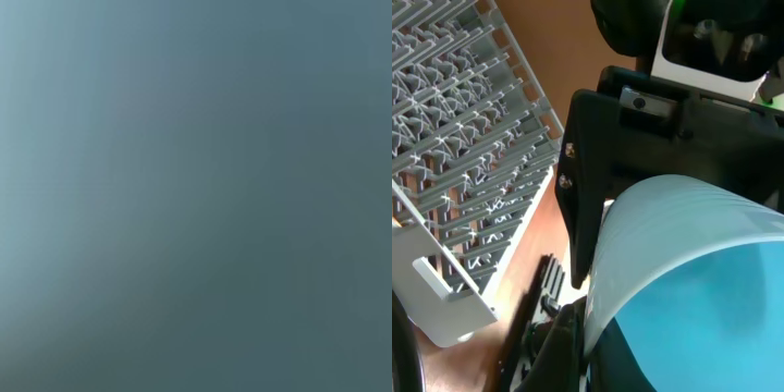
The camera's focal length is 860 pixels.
What's the z-distance of the surface at (327, 136) from the camera?
2.7 in
If you stretched a string from the surface at (353, 107) straight to the surface at (295, 263), how long would it be?
0.6 in
Judging from the image, how far is the surface at (226, 175) from the surface at (289, 125)?
0.3 in
How far into the scene is the surface at (295, 263), counting from the camera?
2.6 in
How far is the surface at (226, 175) from where the picture was taken?
2.6 in
